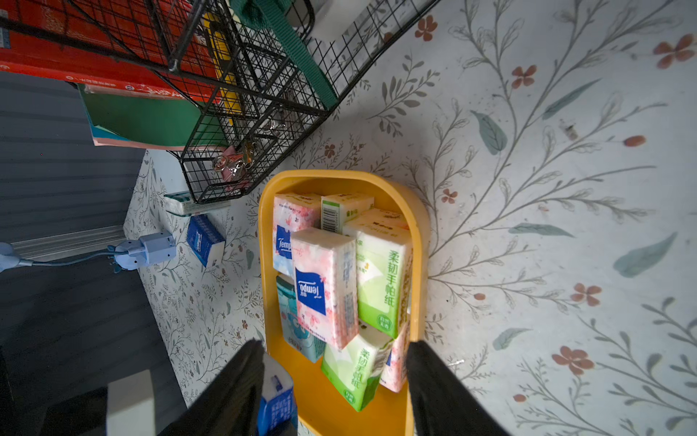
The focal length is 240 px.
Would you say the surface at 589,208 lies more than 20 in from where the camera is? No
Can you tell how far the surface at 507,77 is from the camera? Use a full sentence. From the viewpoint of this photo, the surface at 507,77 is 6.8 in away.
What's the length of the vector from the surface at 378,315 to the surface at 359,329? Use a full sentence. distance from the surface at 378,315 to the surface at 359,329 is roughly 1.1 in
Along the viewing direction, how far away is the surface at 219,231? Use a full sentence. The photo places the surface at 219,231 at a depth of 17.2 in.
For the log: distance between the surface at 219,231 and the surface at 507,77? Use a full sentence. The Euclidean distance from the surface at 219,231 to the surface at 507,77 measures 17.4 in.
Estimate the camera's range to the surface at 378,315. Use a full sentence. The camera's distance to the surface at 378,315 comes out to 7.5 in.
